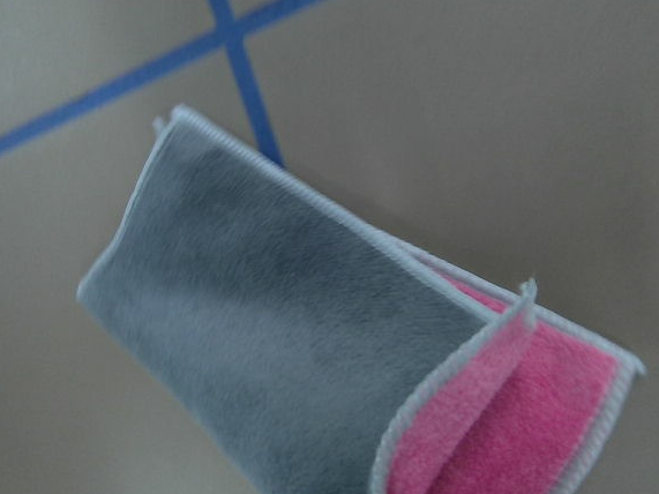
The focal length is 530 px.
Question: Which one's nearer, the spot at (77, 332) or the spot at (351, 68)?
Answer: The nearer one is the spot at (351, 68).

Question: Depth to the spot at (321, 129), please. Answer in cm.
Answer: It's roughly 24.3 centimetres from the lens.

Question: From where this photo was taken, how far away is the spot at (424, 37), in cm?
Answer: Estimated at 22.2 centimetres.

